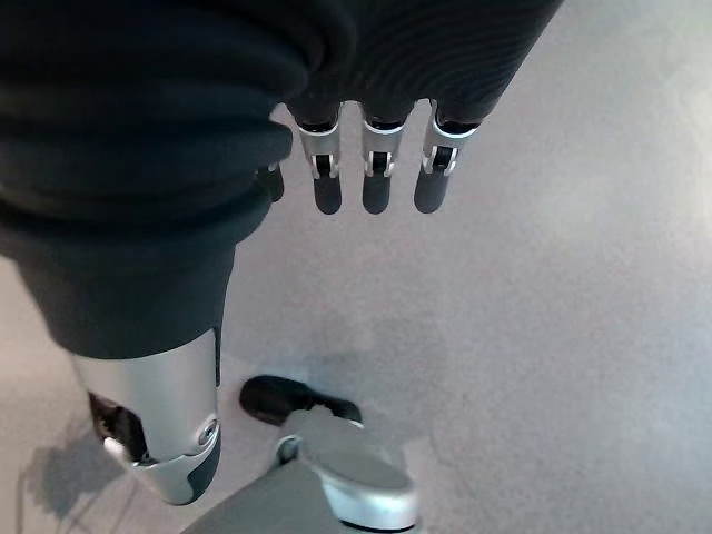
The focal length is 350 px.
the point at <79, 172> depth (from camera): 5.4 cm
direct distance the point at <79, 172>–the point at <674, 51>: 98.5 cm
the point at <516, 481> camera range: 52.0 cm
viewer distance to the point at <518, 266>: 58.3 cm
